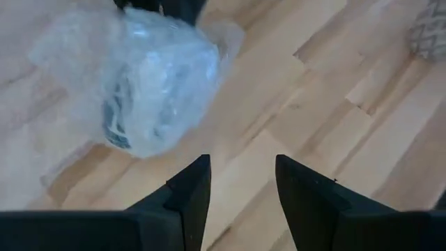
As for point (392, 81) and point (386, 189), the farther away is point (392, 81).
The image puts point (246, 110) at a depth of 274 mm.
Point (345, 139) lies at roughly 260 mm from the camera.
